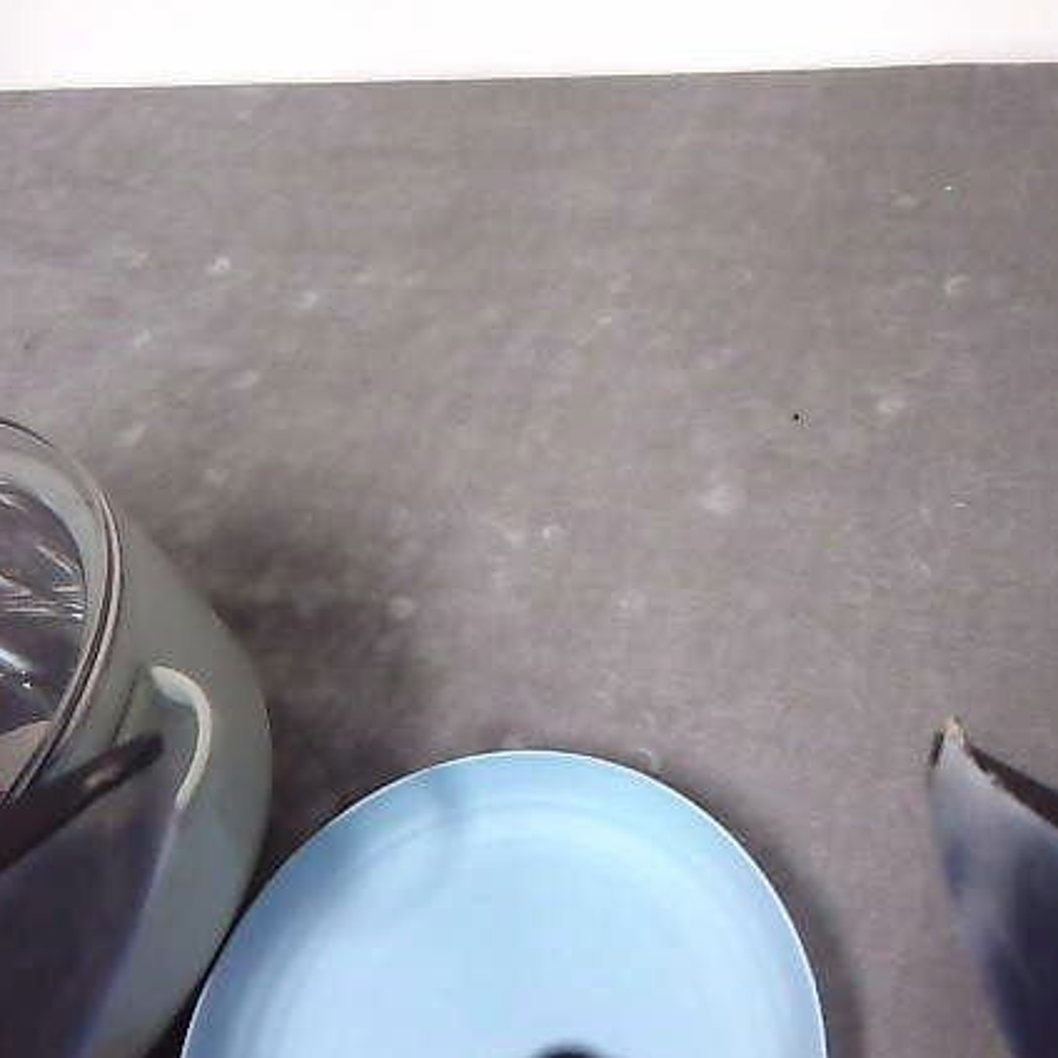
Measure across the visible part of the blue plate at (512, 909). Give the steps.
Physical size ≈ 18.9 cm
Opposite edges: (225, 949), (802, 949)
Size in pixels = 802 − 225 = 577 px
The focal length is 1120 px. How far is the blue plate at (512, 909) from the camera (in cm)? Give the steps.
Depth = focal length × physical size / size in pixels = 1120 × 18.9 / 577 = 36.7 cm
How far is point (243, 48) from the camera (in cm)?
80.7
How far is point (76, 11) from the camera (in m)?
0.825
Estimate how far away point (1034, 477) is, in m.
0.456
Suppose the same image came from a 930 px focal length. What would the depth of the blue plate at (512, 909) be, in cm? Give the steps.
Depth = focal length × physical size / size in pixels = 930 × 18.9 / 577 = 30.5 cm
